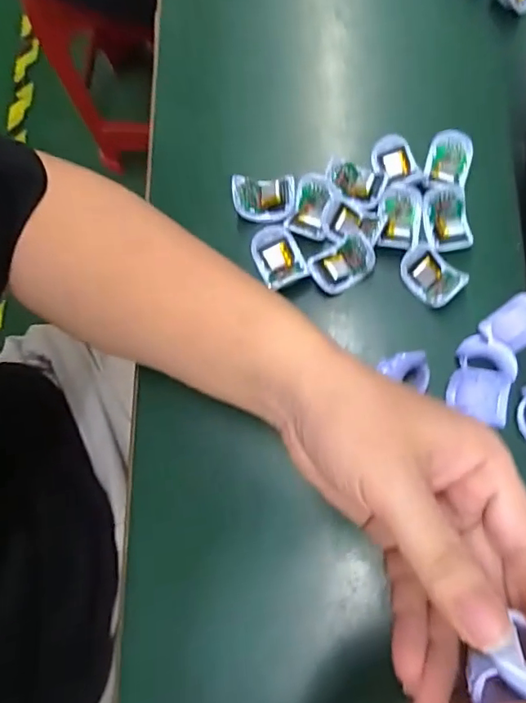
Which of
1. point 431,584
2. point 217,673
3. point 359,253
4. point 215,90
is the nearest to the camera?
point 431,584

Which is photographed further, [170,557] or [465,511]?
[170,557]

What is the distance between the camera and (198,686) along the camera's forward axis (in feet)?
1.249

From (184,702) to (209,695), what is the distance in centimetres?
1.7

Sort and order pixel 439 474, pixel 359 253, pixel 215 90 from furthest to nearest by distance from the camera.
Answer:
pixel 215 90
pixel 359 253
pixel 439 474

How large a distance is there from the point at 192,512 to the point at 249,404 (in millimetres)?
224

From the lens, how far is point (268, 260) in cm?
34.5

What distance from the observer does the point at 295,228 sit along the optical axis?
34.3 cm

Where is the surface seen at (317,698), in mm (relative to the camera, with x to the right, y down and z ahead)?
(43, 244, 353)

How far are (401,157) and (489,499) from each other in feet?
0.827

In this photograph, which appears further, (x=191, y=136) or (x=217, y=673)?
(x=191, y=136)

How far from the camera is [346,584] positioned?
40.2 centimetres

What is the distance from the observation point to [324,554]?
0.420 meters

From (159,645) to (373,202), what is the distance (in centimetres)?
36.6

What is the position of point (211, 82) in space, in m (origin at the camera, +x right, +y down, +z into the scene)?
(-0.071, -0.436, 0.837)

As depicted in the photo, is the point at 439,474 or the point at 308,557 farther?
the point at 308,557

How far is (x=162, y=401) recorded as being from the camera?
46.9 cm

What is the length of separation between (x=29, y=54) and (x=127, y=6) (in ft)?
2.467

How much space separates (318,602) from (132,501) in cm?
17.8

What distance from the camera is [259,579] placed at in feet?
1.389

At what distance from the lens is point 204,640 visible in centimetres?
40.3

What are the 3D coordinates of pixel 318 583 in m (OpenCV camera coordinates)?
(0.051, 0.189, 0.410)

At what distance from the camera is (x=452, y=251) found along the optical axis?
31.9cm
